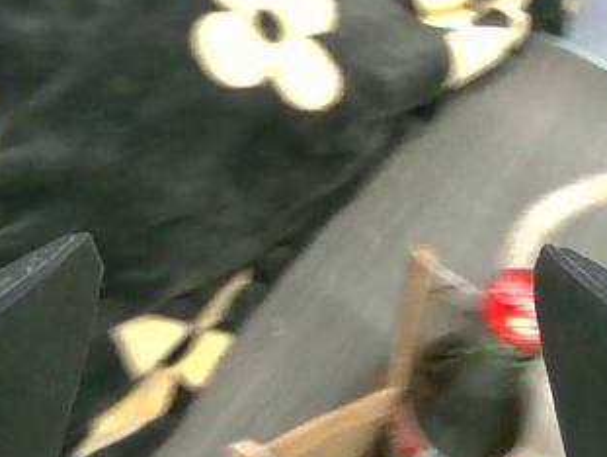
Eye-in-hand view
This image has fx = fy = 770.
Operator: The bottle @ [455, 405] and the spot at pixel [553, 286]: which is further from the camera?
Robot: bottle @ [455, 405]
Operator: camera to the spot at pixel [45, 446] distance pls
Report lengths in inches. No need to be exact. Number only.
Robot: 5
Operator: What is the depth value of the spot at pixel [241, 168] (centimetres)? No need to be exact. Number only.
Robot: 43
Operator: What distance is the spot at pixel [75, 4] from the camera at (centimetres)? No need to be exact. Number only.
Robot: 44
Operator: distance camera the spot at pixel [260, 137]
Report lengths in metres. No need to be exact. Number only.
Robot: 0.43
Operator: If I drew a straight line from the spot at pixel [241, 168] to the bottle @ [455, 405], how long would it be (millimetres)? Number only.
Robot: 195
